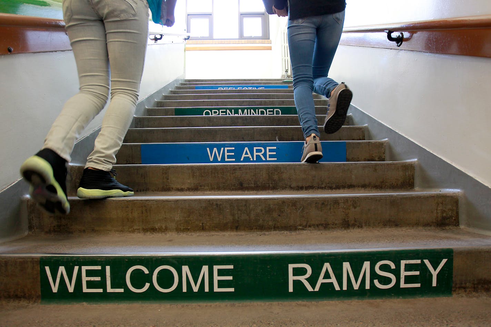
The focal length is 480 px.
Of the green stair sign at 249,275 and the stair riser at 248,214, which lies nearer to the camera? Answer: The green stair sign is closest.
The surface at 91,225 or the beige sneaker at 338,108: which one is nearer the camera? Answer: Looks like the surface at 91,225.
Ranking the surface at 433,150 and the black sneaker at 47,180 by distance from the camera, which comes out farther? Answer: The farther one is the surface at 433,150.
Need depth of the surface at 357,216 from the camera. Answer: Its depth is about 1.82m.
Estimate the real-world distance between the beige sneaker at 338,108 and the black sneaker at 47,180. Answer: Roughly 1.23m in a straight line.
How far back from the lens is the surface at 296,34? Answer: Approximately 2.15m.
